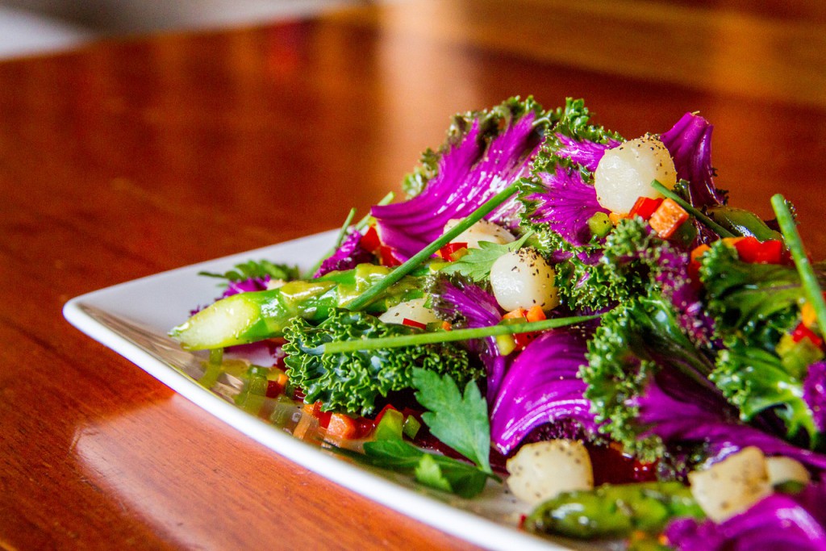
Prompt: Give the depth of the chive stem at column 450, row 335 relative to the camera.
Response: roughly 37.6 cm

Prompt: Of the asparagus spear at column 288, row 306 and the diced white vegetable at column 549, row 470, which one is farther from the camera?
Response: the asparagus spear

